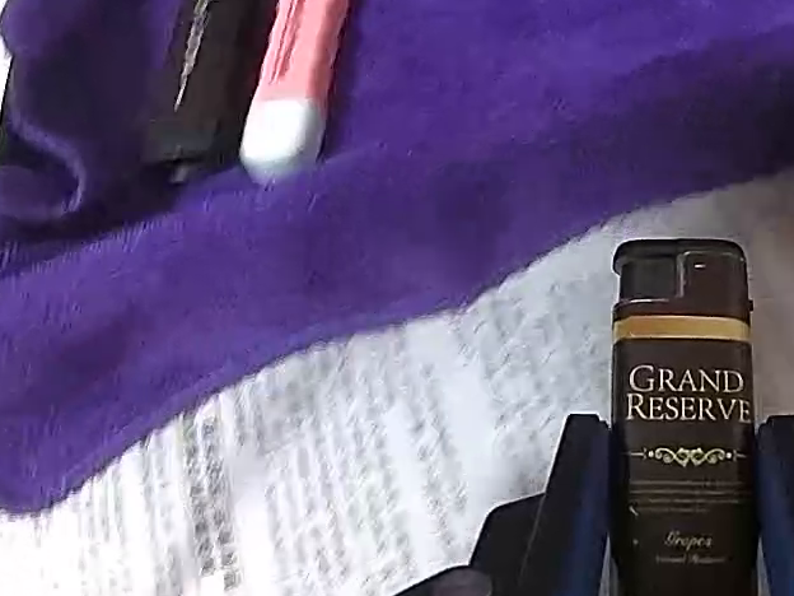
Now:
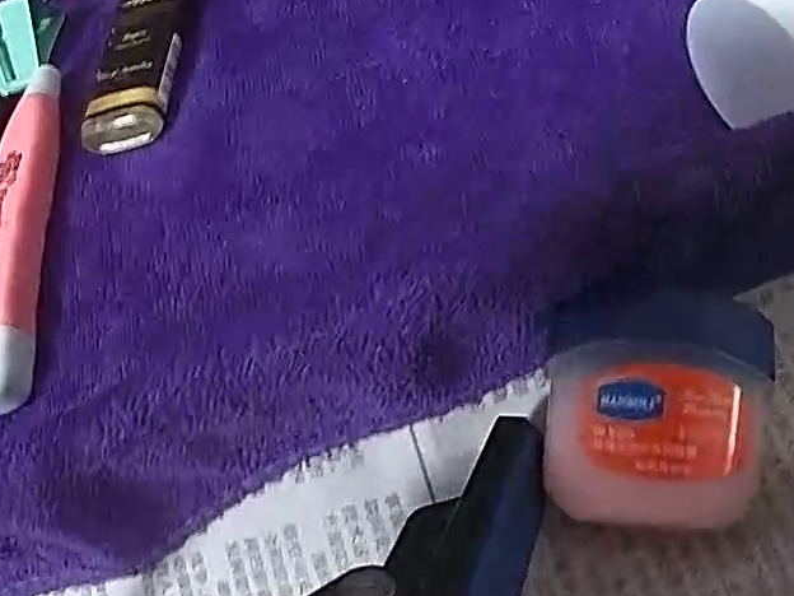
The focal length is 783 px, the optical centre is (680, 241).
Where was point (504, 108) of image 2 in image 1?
out of view
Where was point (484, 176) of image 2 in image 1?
[756, 22]
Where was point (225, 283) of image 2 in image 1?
[536, 80]
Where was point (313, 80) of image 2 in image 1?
out of view
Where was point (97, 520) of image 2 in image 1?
[444, 239]
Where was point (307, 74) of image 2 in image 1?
out of view
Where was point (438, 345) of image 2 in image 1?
[784, 101]
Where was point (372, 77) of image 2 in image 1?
out of view
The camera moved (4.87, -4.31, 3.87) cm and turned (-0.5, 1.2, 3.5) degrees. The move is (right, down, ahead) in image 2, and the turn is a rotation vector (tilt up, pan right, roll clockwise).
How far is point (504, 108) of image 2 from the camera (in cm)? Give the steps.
In image 1: out of view, so can't triangulate
Estimated depth ≈ 15.4 cm
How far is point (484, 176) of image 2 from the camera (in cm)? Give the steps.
In image 1: (756, 22)
Lens distortion: small
With the camera's turn undone = (756, 22) rotated by (0.5, -1.2, -3.5) degrees = (726, 11)
Disparity in x = 726 - 484 = 242 px
Pixels from centre = 726 - 680 = 46 px
Depth = (focal length × move right - pixels from centre × move ahead) / disparity = (783 × 4.87 - 46 × 3.87) / 242 = (3813.21 - 178.02) / 242 = 3635.19 / 242 = 15.0 cm
